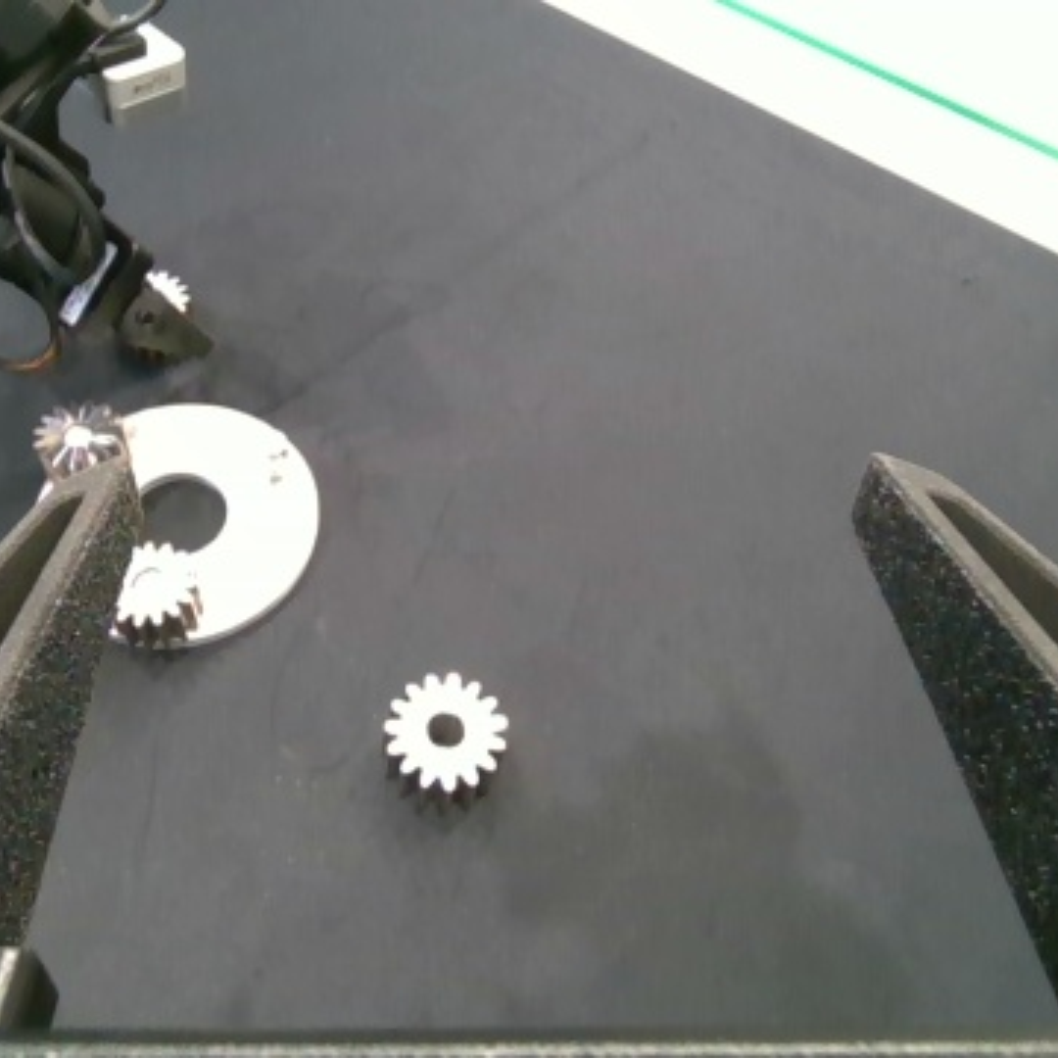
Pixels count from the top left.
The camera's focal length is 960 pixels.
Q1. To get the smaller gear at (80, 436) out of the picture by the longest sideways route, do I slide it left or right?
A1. right

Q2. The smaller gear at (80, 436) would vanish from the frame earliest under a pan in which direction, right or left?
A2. right

